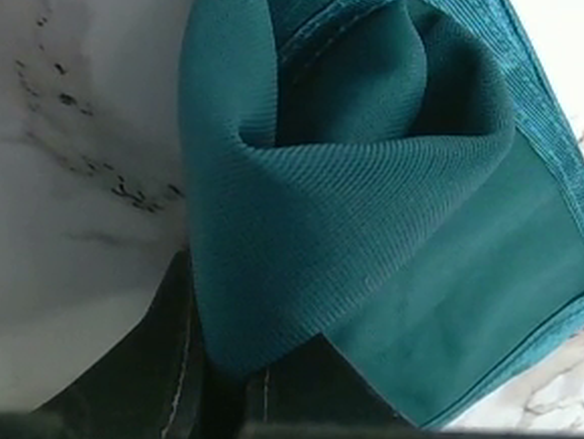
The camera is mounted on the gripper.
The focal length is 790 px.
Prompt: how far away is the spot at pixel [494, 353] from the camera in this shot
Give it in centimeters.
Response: 24.3 centimeters

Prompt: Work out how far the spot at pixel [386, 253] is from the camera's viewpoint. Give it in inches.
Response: 4.3 inches

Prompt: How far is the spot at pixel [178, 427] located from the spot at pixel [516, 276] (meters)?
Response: 0.161 meters

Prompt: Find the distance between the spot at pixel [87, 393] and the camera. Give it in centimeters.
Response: 8.5 centimeters

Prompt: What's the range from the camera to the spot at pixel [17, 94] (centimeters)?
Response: 11.1 centimeters

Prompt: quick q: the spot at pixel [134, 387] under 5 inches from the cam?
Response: yes

